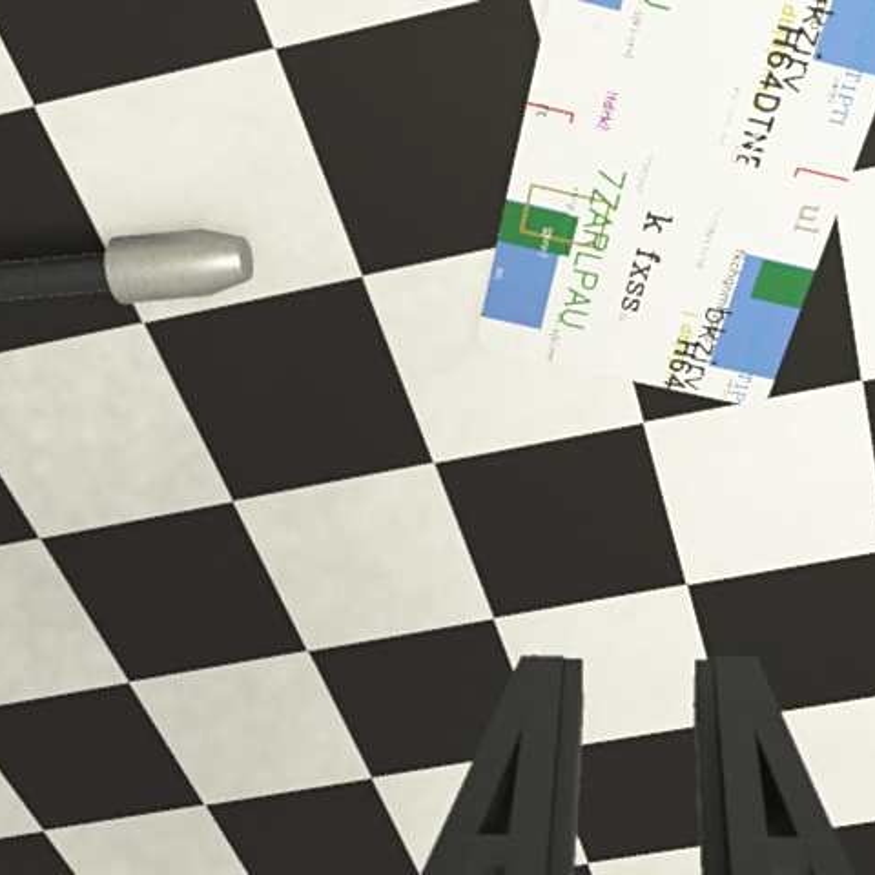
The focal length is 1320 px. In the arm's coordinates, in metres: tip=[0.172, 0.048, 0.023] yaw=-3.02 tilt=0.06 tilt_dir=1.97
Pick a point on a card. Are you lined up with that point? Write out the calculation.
Card: at (682, 183)
Spot straight below the gripper: (630, 161)
Gap right in the picture ≈ 0.009 m
Gap up in the picture ≈ -0.004 m
Picture right, in the arm's axes = (cos(yaw), sin(yaw)) = (cos(-3.02), sin(-3.02)) = (-0.993, -0.121)
Picture up, in the arm's axes = (-sin(yaw), cos(yaw)) = (0.121, -0.993)
Move = gap right × picture right + gap up × picture up = 0.009 × (-0.993, -0.121) + (-0.004) × (0.121, -0.993) = (-0.009, 0.003) m
Goal = tip + move = (0.172, 0.048) + (-0.009, 0.003) = (0.163, 0.051) m
Length of the move = √((-0.009)² + 0.003²) = 0.009 m
Lined up (within 0.02 m)? 0.009 < 0.02, so yes
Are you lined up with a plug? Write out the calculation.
Plug: at (113, 268)
Spot straight below the gripper: (630, 161)
Gap right in the picture ≈ -0.084 m
Gap up in the picture ≈ -0.015 m
Picture right, in the arm's axes = (cos(yaw), sin(yaw)) = (cos(-3.02), sin(-3.02)) = (-0.993, -0.121)
Picture up, in the arm's axes = (-sin(yaw), cos(yaw)) = (0.121, -0.993)
Move = gap right × picture right + gap up × picture up = -0.084 × (-0.993, -0.121) + (-0.015) × (0.121, -0.993) = (0.082, 0.025) m
Goal = tip + move = (0.172, 0.048) + (0.082, 0.025) = (0.254, 0.073) m
Length of the move = √(0.082² + 0.025²) = 0.086 m
Lined up (within 0.02 m)? 0.086 ≥ 0.02, so no
